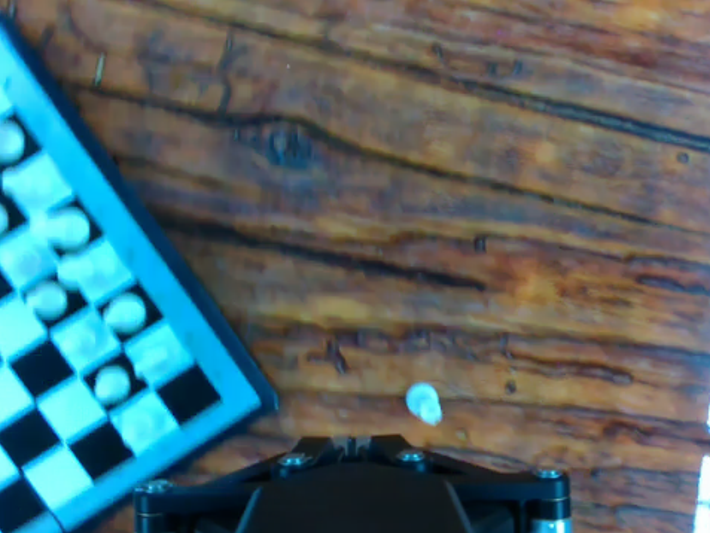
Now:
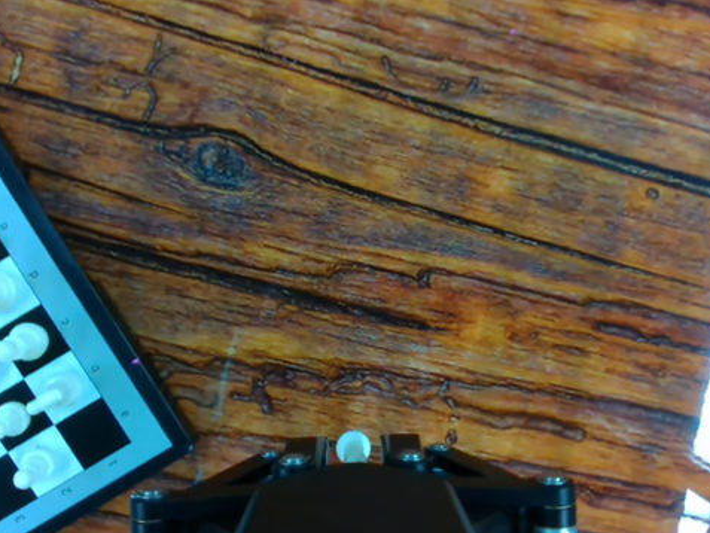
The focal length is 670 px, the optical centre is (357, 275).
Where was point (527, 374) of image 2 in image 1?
[577, 326]
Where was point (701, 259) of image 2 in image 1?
out of view
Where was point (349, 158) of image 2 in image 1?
[407, 138]
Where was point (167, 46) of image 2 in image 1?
[238, 46]
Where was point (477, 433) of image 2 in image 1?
[533, 383]
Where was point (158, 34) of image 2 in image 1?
[229, 35]
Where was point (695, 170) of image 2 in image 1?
out of view
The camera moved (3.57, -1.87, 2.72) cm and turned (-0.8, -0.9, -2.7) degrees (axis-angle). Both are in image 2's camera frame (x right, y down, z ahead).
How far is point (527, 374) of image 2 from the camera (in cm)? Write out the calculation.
Match in image 1: (577, 326)
Lens distortion: small
Corrected for the turn = (577, 326) rotated by (0.8, 0.9, 2.7) degrees = (586, 327)
Disparity in x = 586 - 527 = 59 px
Pixels from centre = 586 - 357 = 229 px
Depth = (focal length · move right - pixels from centre · move ahead) / disparity = (670 · 3.57 - 229 · 2.72) / 59 = (2391.9 - 622.88) / 59 = 1769.02 / 59 = 30.0 cm
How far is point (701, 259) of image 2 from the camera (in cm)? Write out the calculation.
Match in image 1: out of view, so can't triangulate
Estimated depth ≈ 30.3 cm
